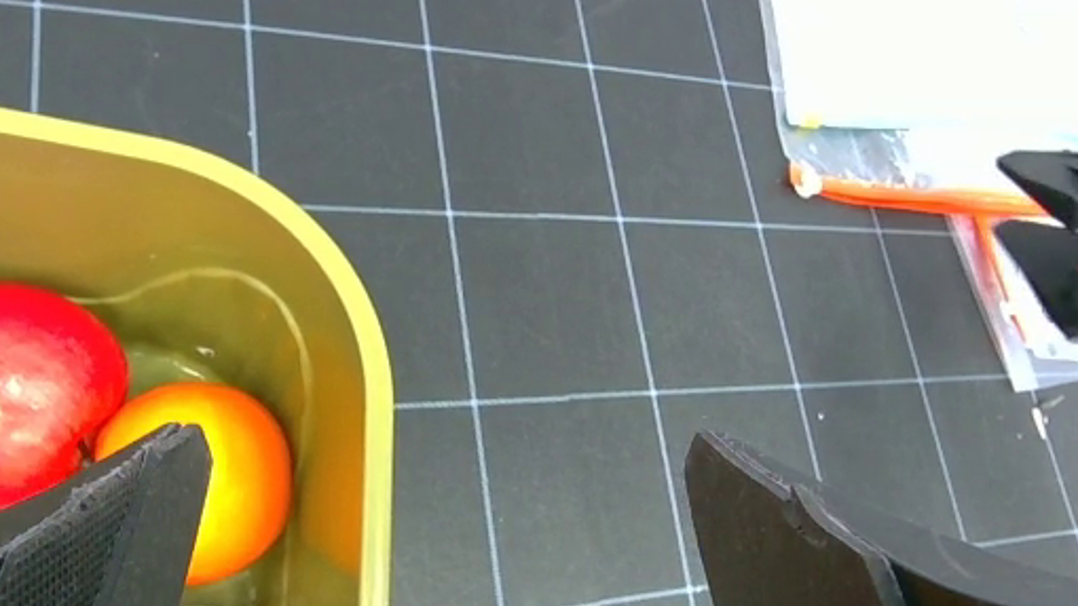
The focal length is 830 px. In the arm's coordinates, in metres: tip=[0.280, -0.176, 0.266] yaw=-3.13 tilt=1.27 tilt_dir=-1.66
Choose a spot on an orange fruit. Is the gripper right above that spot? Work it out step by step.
Orange fruit: at (244, 516)
Going straight down, the gripper lands at: (322, 544)
Error right in the image ≈ -0.020 m
Error up in the image ≈ 0.014 m
Image right, in the arm's axes = (cos(yaw), sin(yaw)) = (cos(-3.13), sin(-3.13)) = (-1.000, -0.012)
Image up, in the arm's axes = (-sin(yaw), cos(yaw)) = (0.012, -1.000)
Move = error right × image right + error up × image up = -0.020 × (-1.000, -0.012) + 0.014 × (0.012, -1.000) = (0.020, -0.014) m
New position = tip + move = (0.280, -0.176) + (0.020, -0.014) = (0.300, -0.190) m
Distance to move = √(0.020² + (-0.014)²) = 0.024 m
Lined up (within 0.02 m)? 0.024 ≥ 0.02, so no
